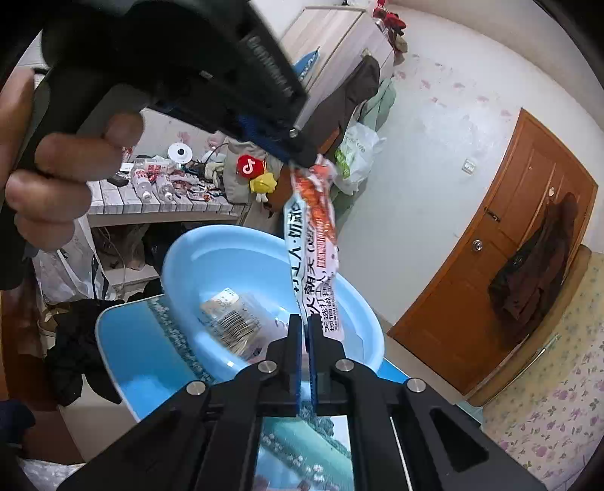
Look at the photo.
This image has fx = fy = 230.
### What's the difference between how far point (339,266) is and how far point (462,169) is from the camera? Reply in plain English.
551mm, approximately.

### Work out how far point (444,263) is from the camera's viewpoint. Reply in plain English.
1335mm or so.

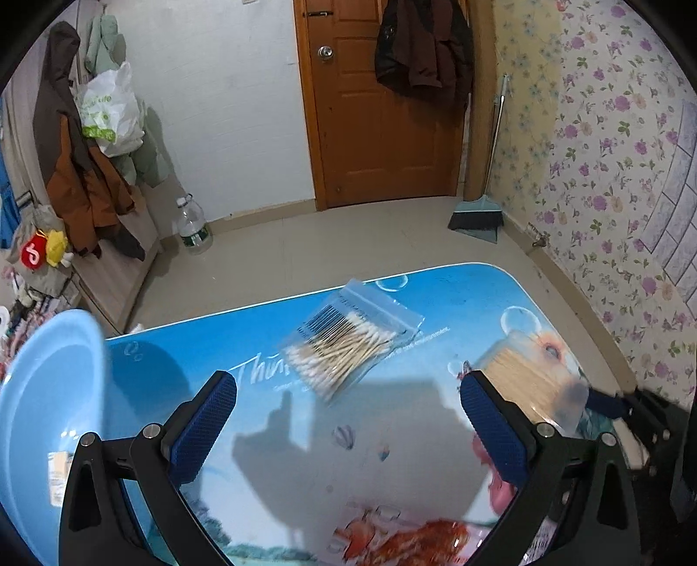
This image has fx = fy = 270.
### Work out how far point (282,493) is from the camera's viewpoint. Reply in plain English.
140mm or so.

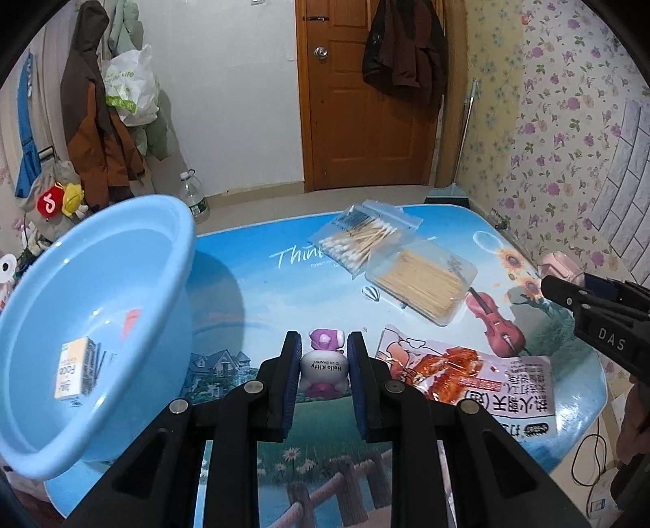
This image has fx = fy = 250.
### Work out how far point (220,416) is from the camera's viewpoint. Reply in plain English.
61mm or so.

